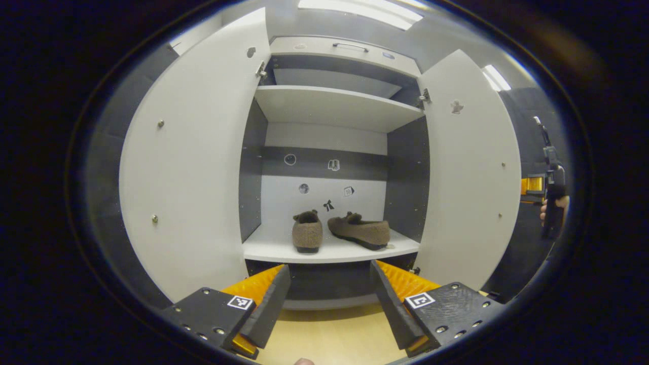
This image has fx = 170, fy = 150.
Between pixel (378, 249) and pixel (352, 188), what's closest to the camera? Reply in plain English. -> Pixel (378, 249).
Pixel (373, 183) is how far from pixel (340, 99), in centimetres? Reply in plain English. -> It's about 37.8cm.
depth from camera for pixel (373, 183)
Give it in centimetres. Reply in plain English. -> Roughly 61.6cm from the viewpoint.
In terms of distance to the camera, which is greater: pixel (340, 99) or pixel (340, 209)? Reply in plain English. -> My answer is pixel (340, 209).
